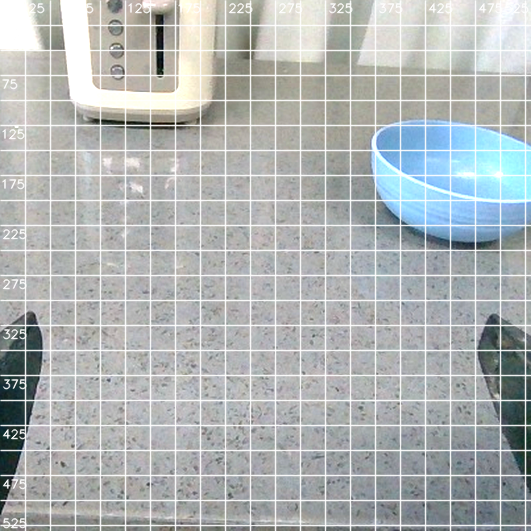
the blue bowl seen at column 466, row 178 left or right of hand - Right.
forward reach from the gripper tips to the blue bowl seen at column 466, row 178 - 32.2 cm.
